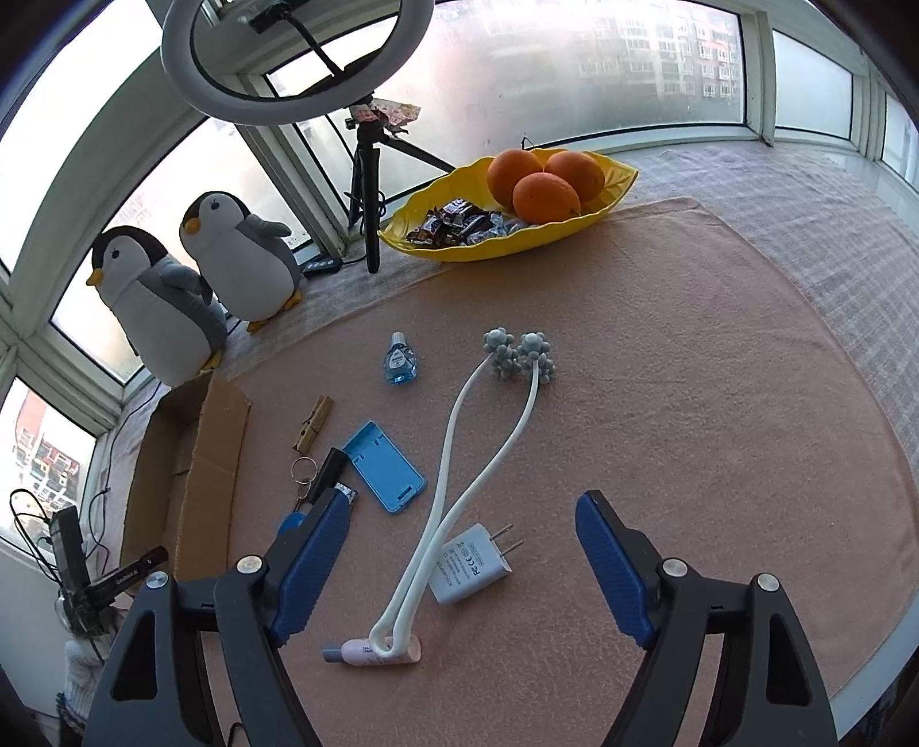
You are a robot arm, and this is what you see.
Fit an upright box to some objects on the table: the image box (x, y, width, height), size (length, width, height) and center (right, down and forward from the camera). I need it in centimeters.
- blue bottle: [384, 332, 33, 52]; [5.3, 2.5, 1.8]; [-5.0, -1.5, 31.8] cm

